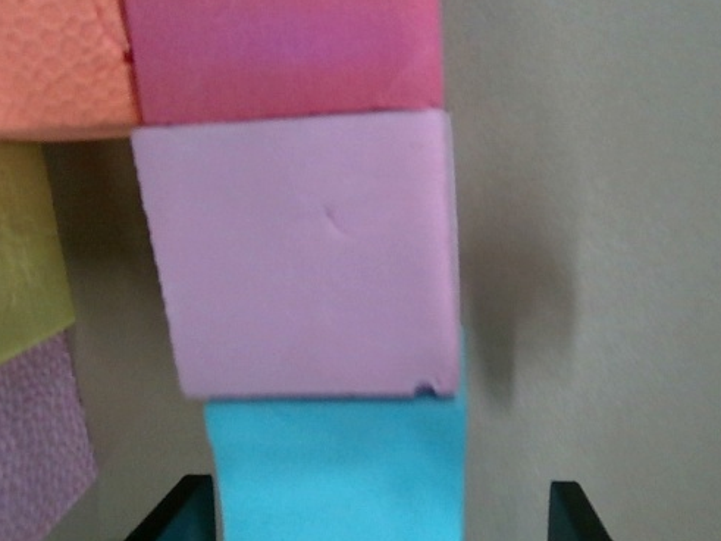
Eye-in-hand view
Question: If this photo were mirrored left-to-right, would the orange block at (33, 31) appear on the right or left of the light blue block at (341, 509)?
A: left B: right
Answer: B

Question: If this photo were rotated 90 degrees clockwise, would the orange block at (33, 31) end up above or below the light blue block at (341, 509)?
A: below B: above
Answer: B

